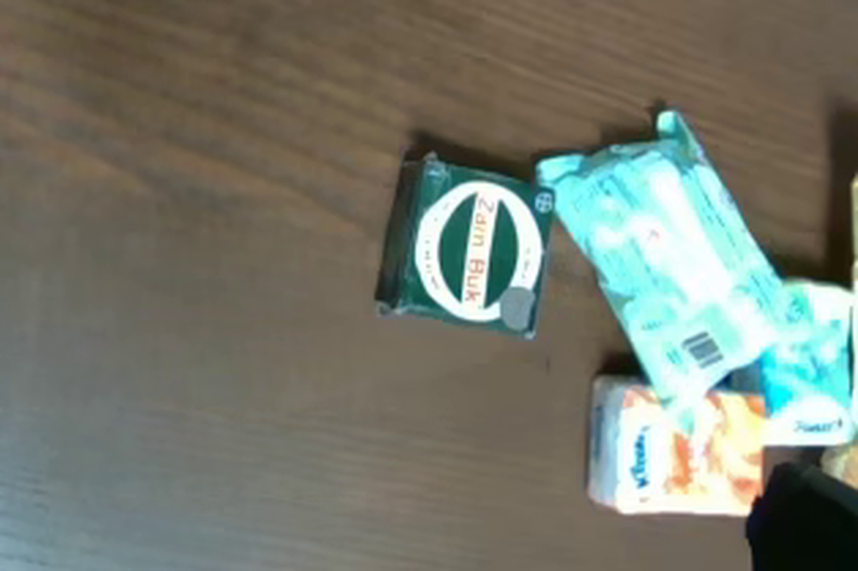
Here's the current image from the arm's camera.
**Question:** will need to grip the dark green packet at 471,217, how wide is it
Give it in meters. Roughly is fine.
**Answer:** Approximately 0.06 m

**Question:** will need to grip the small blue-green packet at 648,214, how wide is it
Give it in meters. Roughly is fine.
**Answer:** Approximately 0.07 m

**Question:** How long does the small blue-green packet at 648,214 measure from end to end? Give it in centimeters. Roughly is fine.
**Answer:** Approximately 11 cm

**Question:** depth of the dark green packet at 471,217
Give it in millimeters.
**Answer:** Approximately 358 mm

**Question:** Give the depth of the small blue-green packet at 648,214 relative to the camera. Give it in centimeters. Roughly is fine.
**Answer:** Approximately 37 cm

